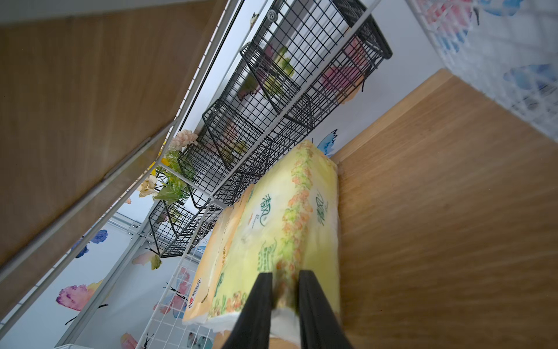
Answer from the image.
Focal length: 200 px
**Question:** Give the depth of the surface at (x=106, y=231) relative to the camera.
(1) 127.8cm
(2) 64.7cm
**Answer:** 2

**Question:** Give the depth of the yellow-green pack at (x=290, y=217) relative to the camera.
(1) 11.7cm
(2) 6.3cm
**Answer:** 1

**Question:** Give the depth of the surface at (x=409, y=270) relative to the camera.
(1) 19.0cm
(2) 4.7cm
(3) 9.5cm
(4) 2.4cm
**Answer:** 3

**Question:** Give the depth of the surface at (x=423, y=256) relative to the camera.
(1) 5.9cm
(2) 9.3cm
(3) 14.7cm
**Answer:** 2

